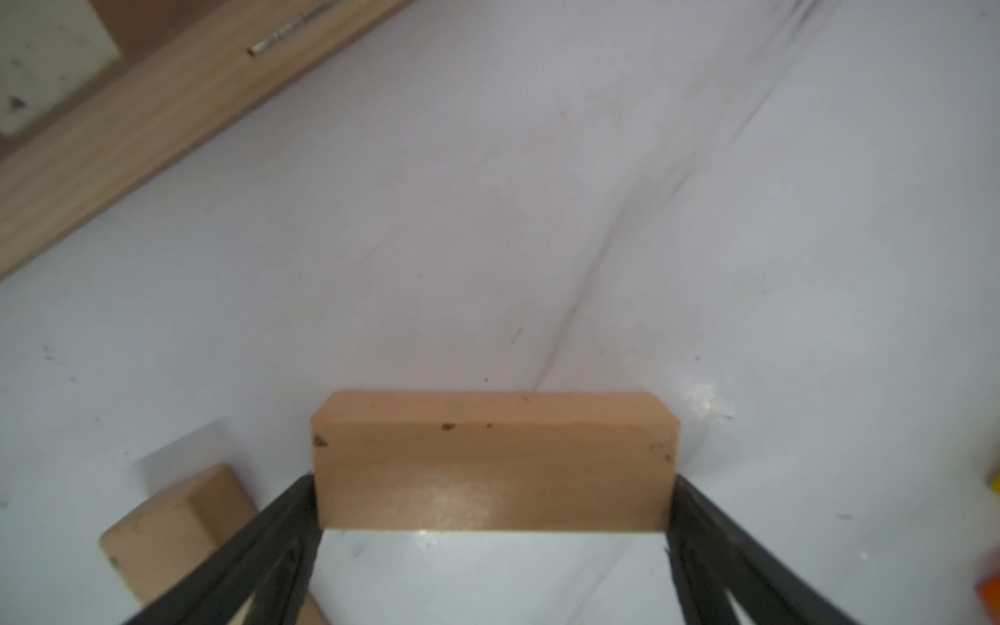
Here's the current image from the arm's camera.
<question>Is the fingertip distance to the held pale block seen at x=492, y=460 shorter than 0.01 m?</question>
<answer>no</answer>
